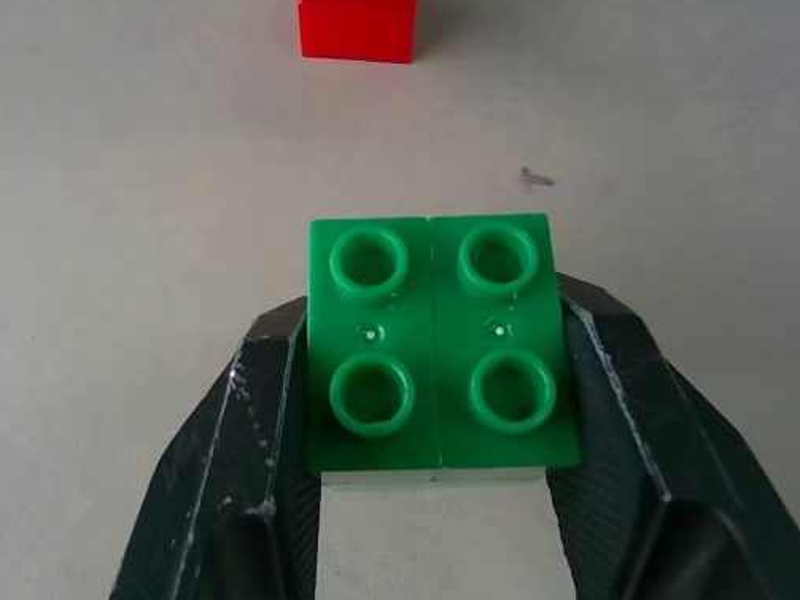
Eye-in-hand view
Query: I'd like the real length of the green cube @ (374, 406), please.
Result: 0.032 m
